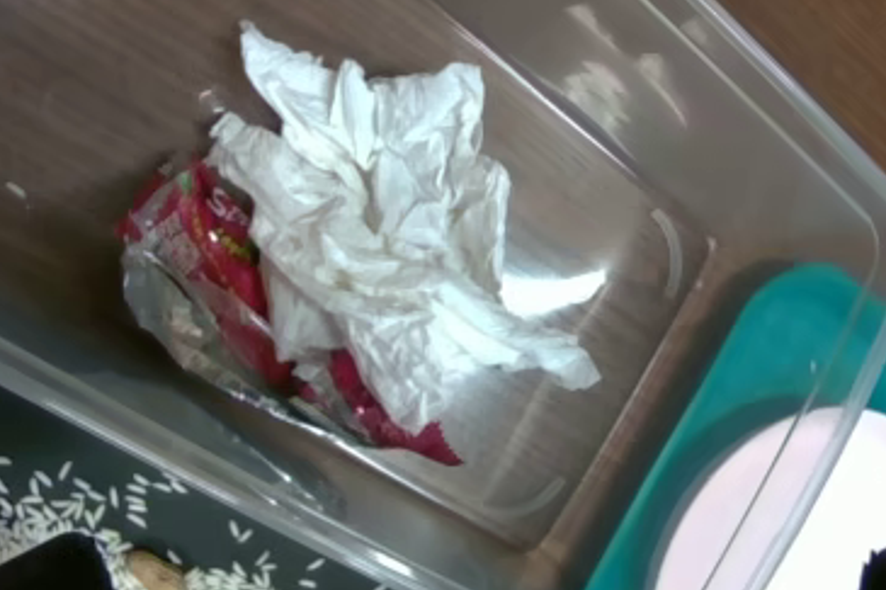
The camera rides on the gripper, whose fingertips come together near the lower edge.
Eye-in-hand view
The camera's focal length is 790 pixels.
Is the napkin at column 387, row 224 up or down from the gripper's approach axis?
Down.
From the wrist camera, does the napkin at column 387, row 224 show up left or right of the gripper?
Left.
